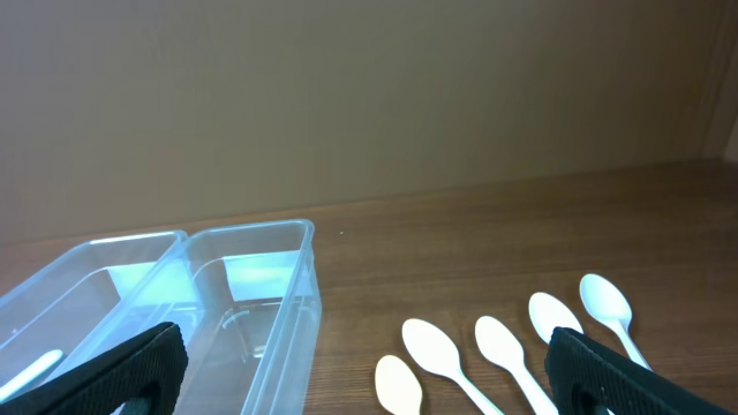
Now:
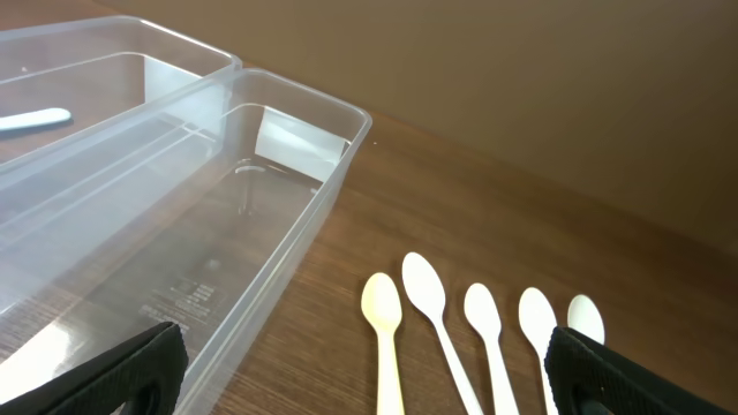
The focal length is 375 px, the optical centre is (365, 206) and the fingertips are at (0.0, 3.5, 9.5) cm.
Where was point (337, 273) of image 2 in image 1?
[346, 377]
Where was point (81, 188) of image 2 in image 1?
out of view
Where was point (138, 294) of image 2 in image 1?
out of view
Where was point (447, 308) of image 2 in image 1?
[464, 356]
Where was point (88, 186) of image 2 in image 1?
out of view
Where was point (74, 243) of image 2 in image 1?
out of view
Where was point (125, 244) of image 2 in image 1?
out of view
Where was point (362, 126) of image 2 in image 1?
[305, 232]
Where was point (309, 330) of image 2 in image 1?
out of view
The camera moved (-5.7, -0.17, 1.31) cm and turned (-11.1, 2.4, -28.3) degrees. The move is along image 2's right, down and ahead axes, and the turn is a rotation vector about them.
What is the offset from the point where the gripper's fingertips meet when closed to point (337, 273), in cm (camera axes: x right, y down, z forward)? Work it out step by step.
Match in image 1: (346, 377)
Lens distortion: small
Without the rotation = (346, 377) rotated by (11.1, -2.4, 28.3) degrees = (275, 268)
Disparity in x = 275 − 337 = -62 px
Pixels from centre = 275 − 365 = -90 px
Depth = (focal length × move right − pixels from centre × move ahead) ÷ disparity = (375 × (-5.7) − (-90) × 1.31) ÷ (-62) = (-2137.5 − (-117.9)) ÷ (-62) = -2019.6 ÷ (-62) = 32.6 cm
Right of the camera = (x − centre x) × depth ÷ focal length = (337 − 365) × 32.6 ÷ 375 = -2.4 cm
Down from the camera = (y − centre y) × depth ÷ focal length = (273 − 206) × 32.6 ÷ 375 = 5.8 cm
Offset = (right, down, depth) − fingertips = (-2.4, 5.8, 32.6) − (0.0, 3.5, 9.5) = (-2.4, 2.3, 23.1) cm
Would the fingertips close on that exact spot? no
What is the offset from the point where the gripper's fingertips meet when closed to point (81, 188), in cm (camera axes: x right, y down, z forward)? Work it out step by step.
Match in image 1: out of view, so can't triangulate
Estimated depth ≈ 22.6 cm
Right of the camera ≈ -17.3 cm
Down from the camera ≈ -1.1 cm
Offset = (right, down, depth) − fingertips = (-17.3, -1.1, 22.6) − (0.0, 3.5, 9.5) = (-17.3, -4.6, 13.1) cm
Would the fingertips close on that exact spot? no
